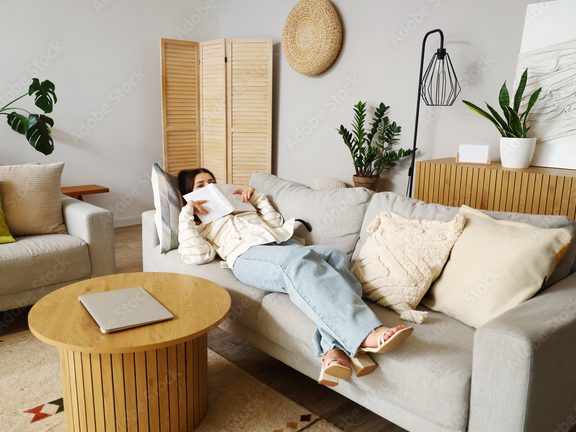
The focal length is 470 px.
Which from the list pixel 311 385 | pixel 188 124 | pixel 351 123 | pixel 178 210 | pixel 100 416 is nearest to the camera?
pixel 100 416

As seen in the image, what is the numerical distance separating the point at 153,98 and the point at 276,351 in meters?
3.44

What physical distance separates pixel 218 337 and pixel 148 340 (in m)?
0.95

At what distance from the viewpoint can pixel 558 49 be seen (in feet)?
8.62

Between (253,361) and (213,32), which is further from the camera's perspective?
(213,32)

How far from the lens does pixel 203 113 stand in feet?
15.0

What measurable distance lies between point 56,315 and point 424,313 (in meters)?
1.23

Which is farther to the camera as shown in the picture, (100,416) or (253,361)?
(253,361)

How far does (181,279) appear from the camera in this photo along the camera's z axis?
1882 millimetres

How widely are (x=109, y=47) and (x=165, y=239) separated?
265 centimetres

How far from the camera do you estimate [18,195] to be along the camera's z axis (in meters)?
2.50

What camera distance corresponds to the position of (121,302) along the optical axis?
63.2 inches

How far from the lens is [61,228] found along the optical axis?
261 cm

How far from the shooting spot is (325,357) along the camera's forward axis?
57.8 inches

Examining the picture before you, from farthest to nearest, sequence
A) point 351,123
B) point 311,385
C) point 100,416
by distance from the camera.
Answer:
point 351,123 → point 311,385 → point 100,416

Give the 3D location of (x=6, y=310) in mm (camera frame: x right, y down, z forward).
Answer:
(-1424, 478, 2331)

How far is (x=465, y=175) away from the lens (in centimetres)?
268

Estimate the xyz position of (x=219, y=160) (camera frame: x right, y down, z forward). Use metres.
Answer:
(-0.65, -0.53, 4.44)

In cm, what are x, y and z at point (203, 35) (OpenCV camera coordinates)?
(-86, -184, 475)

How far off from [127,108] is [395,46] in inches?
97.6

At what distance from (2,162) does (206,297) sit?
2.94 meters

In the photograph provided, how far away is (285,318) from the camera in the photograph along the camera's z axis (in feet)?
5.51

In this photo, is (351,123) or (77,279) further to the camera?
(351,123)
